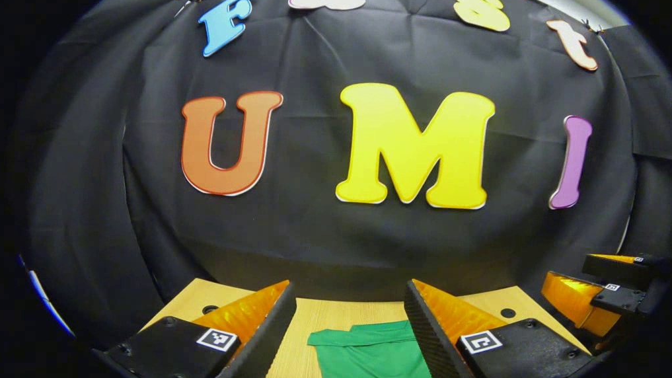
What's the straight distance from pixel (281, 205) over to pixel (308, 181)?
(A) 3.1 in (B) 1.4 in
(A) 3.1 in
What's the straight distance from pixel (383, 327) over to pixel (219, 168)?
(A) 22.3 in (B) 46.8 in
(A) 22.3 in
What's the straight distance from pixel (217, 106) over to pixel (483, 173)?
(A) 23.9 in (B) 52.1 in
(A) 23.9 in
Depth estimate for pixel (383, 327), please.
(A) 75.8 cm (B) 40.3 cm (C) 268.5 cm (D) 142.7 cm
(B) 40.3 cm
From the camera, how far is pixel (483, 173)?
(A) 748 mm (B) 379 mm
(B) 379 mm
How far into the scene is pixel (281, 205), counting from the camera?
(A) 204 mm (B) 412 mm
(B) 412 mm
